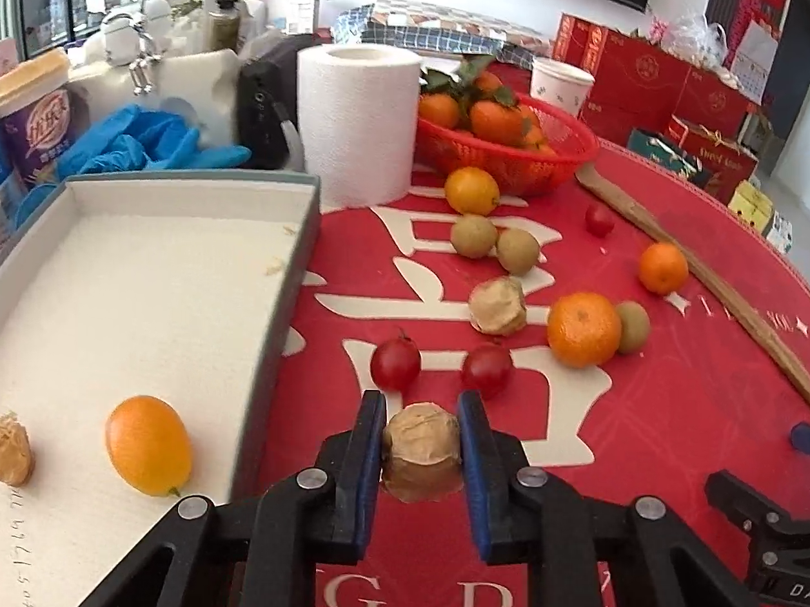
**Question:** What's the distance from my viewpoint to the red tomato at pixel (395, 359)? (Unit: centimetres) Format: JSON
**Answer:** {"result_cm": 16.0}

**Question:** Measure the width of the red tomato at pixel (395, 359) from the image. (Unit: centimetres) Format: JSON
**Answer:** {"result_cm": 2.2}

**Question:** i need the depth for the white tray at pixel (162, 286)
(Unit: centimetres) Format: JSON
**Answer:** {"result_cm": 18.7}

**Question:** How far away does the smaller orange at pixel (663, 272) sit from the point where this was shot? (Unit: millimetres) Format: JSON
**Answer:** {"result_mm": 220}

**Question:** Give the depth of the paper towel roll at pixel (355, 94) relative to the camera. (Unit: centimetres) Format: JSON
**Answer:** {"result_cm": 20.2}

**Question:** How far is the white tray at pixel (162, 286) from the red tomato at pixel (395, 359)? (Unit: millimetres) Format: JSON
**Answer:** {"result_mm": 140}

